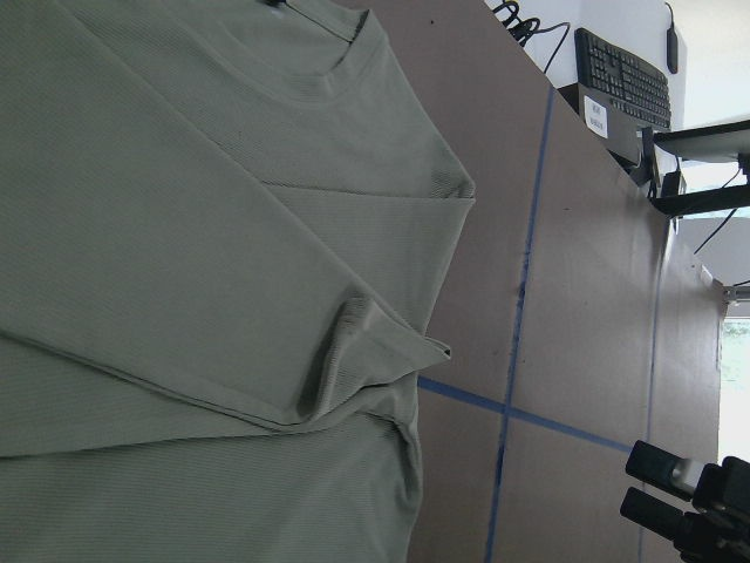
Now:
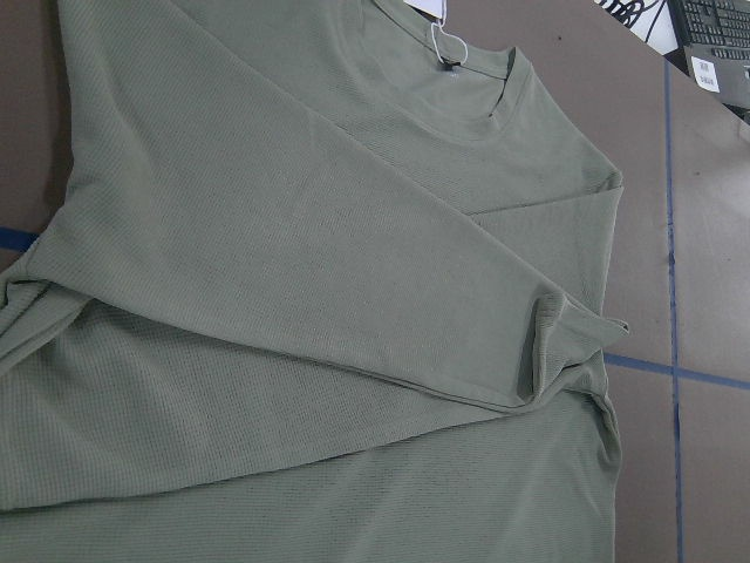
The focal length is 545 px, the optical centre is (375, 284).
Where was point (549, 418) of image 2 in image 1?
[335, 444]
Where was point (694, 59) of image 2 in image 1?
[587, 98]
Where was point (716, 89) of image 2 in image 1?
[604, 135]
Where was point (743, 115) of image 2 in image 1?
[629, 168]
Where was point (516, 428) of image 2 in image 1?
[284, 452]
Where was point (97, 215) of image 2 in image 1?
out of view
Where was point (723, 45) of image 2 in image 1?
[622, 98]
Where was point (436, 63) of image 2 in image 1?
out of view
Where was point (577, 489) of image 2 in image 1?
[358, 533]
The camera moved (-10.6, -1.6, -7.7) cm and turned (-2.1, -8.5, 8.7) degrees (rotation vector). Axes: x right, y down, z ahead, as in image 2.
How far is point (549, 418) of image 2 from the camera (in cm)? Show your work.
Same point in image 1: (335, 444)
Lens distortion: small
Corrected for the turn = (335, 444) rotated by (2.1, 8.5, -8.7) degrees = (439, 421)
Shift in x = 439 - 549 = -110 px
Pixels from centre = 439 - 375 = 64 px
Depth = (focal length * move right - pixels from centre * move ahead) / shift = (545 * (-10.6) - 64 * (-7.7)) / (-110) = (-5777 - (-492.8)) / (-110) = -5284.2 / (-110) = 48.0 cm
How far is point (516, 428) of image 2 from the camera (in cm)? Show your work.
Same point in image 1: (284, 452)
Lens distortion: small
Corrected for the turn = (284, 452) rotated by (2.1, 8.5, -8.7) degrees = (390, 434)
Shift in x = 390 - 516 = -126 px
Pixels from centre = 390 - 375 = 15 px
Depth = (focal length * move right - pixels from centre * move ahead) / shift = (545 * (-10.6) - 15 * (-7.7)) / (-126) = (-5777 - (-115.5)) / (-126) = -5661.5 / (-126) = 44.9 cm
